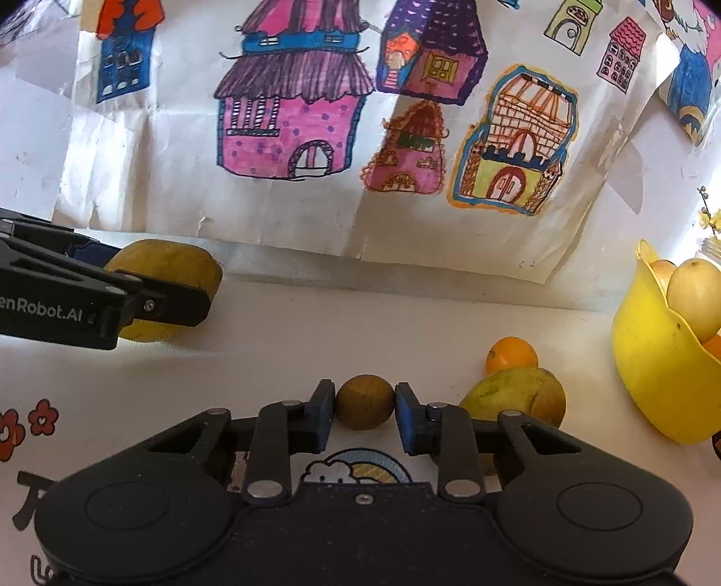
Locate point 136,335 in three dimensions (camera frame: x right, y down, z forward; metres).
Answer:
(-0.115, 0.012, 0.142)

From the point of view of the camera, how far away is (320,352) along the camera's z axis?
0.190 meters

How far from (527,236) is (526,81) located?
0.115m

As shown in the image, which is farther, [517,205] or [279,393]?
[517,205]

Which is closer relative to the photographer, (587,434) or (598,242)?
(587,434)

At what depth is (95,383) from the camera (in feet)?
0.428

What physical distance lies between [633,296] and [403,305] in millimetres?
206

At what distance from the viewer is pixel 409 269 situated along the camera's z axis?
23.3cm

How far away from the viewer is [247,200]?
171 mm

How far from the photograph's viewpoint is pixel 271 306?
0.205 m

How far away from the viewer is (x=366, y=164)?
0.169 meters

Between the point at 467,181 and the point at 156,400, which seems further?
the point at 467,181

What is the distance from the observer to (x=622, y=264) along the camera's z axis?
0.270m

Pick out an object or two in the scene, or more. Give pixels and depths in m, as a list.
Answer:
- yellow bowl (648,359): 0.194 m
- small brown round fruit (365,401): 0.139 m
- yellow-green fruit (518,396): 0.139 m
- table (316,343): 0.194 m

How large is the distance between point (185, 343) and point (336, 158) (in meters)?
0.129

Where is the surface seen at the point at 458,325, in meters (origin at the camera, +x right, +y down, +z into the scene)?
(0.068, 0.011, 0.237)

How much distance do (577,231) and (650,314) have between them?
0.302ft

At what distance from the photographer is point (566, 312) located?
0.295 m
